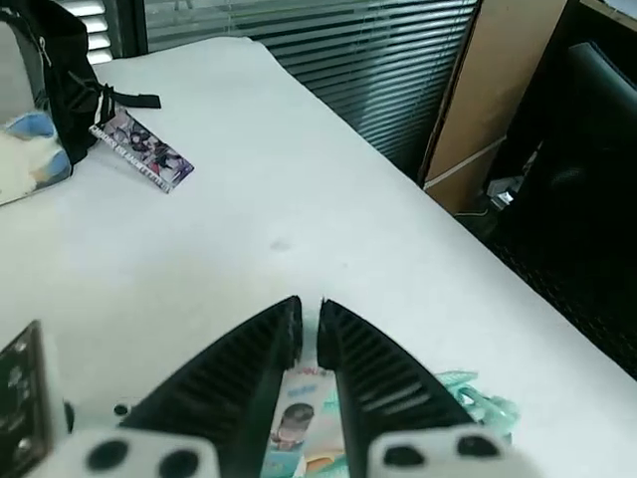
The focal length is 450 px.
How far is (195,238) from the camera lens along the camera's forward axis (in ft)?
1.43

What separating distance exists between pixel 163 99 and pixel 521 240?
0.53 meters

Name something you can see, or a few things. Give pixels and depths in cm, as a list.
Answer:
- white counter [300,198]: 49.7 cm

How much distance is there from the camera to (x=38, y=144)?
39.7 centimetres

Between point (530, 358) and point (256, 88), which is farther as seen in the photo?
point (256, 88)

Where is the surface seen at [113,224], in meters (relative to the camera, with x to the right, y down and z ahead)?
(-0.203, -0.014, 0.428)

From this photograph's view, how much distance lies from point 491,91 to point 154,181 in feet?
2.97

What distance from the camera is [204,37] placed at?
0.68 metres

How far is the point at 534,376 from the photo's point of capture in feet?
1.37

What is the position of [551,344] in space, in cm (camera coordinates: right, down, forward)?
(22.1, 10.3, 44.3)

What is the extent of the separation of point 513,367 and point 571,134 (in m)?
0.26

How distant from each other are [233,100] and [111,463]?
56.3 cm

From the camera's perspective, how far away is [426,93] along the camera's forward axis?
1.11 metres

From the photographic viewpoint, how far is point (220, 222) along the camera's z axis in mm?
455

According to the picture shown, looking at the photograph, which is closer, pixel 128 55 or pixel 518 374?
pixel 518 374

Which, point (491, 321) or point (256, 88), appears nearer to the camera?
point (491, 321)

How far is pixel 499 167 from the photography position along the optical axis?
144.6 cm

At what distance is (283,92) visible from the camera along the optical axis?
24.22 inches
